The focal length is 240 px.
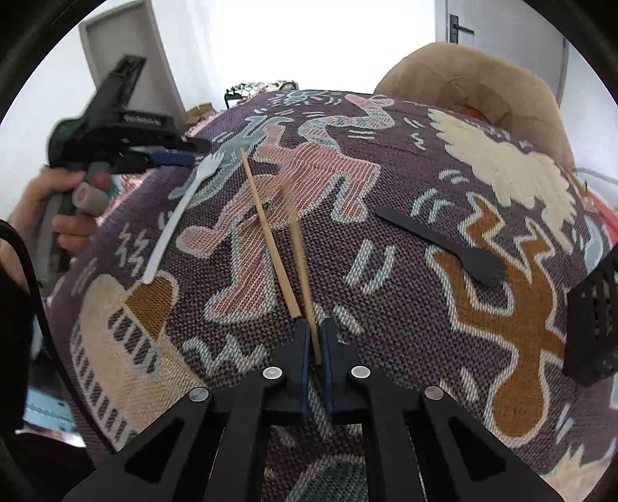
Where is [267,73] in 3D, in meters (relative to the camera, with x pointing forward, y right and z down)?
(1.398, -0.361, -1.521)

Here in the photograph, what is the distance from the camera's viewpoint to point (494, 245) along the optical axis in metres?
0.138

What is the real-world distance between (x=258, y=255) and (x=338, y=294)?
0.059 metres

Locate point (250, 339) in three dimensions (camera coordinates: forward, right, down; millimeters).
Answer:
(123, -34, 40)

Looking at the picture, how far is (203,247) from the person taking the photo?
0.545 ft

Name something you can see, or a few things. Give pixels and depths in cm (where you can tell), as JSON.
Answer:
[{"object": "blurred wooden chopstick", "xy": [305, 278], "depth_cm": 14.1}, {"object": "woven blanket", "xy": [386, 309], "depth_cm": 12.4}, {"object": "black slotted basket", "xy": [595, 328]}, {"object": "brown cushion", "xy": [483, 89]}, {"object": "black fork", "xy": [444, 243], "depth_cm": 14.4}]

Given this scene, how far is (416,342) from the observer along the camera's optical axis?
0.366 feet

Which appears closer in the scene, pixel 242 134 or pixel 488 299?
pixel 488 299

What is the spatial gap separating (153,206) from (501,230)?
33.6 cm

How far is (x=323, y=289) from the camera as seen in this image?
0.447 feet

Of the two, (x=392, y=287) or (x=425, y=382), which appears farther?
(x=392, y=287)

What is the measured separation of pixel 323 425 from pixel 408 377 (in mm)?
47

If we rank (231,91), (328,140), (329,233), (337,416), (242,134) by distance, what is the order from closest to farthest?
(337,416) → (329,233) → (328,140) → (242,134) → (231,91)

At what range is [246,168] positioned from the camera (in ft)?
0.703

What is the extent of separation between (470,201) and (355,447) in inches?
7.75

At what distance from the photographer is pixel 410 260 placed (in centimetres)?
14.1

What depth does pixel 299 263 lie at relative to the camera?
14.8cm

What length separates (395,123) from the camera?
0.260m
